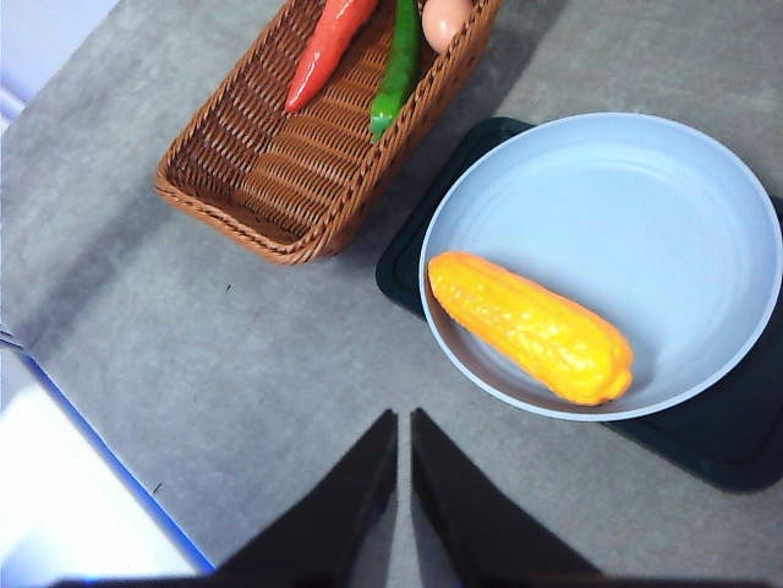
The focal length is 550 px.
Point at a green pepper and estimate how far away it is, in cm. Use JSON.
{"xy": [398, 67], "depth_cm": 42.8}
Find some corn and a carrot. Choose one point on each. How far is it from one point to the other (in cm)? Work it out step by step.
Corn: pixel (529, 324), depth ≈ 29.4 cm
Carrot: pixel (328, 50), depth ≈ 47.4 cm
Gap across the image ≈ 25.9 cm
Depth gap = 47.4 - 29.4 = 18.0 cm
Total distance = √(gap across the image² + depth gap²) = √(25.9² + 18.0²) = 31.5 cm
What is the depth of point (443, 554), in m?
0.078
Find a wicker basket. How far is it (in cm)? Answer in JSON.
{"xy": [295, 161], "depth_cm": 46.7}
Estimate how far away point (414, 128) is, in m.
0.378
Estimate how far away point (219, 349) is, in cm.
42.6
